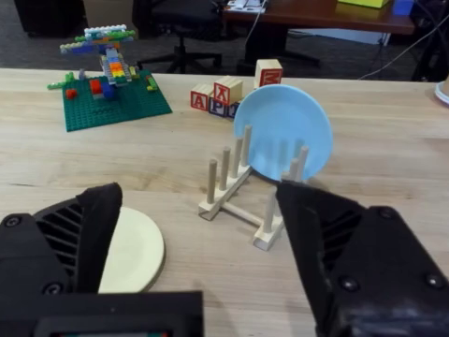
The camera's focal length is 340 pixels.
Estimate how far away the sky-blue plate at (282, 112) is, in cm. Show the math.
Actual size ≈ 11.2 cm
Edges: (260, 88), (308, 177)
Apparent size = sqrt((308 - 260)^2 + (177 - 88)^2) = 101 px
Depth = focal length * actual size / apparent size = 340 * 11.2 / 101 = 37.7 cm
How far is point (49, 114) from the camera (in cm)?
53.8
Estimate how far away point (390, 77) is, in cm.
254.9
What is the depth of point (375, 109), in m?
0.55
